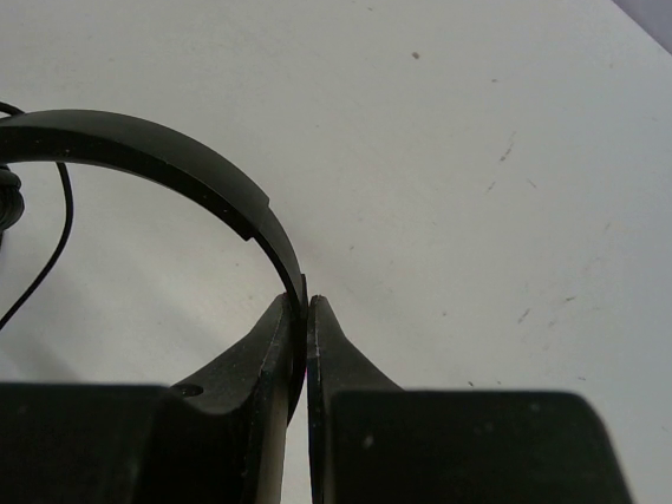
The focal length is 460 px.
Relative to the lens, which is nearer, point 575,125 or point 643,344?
point 643,344

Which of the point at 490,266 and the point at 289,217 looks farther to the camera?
the point at 490,266

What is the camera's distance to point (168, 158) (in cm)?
10.7

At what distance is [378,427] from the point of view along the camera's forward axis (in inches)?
1.28

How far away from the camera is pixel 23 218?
286 millimetres

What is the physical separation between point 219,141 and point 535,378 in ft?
0.942

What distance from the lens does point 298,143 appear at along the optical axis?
0.344 m

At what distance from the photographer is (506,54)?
415 millimetres

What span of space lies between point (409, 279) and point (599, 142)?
0.748ft

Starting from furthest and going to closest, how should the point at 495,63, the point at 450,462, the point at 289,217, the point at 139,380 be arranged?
the point at 495,63, the point at 289,217, the point at 139,380, the point at 450,462

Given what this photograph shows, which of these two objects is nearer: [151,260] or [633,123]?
[151,260]

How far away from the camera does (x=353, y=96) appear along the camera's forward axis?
0.367 metres

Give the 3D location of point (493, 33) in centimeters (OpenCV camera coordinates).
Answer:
(14.1, -19.6, 41.8)

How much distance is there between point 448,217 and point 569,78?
195mm

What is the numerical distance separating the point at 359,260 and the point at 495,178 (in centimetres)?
13.7

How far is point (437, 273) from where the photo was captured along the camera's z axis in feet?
1.127

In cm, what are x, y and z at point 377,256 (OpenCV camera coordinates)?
(3.0, 0.3, 33.6)

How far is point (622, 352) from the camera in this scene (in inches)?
14.29

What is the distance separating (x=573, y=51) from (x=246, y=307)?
1.253 ft

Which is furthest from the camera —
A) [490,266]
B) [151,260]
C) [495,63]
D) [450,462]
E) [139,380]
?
[495,63]

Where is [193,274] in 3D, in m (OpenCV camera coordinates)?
(-0.094, 0.015, 0.302)

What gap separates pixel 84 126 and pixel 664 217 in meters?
0.459

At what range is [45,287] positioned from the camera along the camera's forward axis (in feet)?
0.914
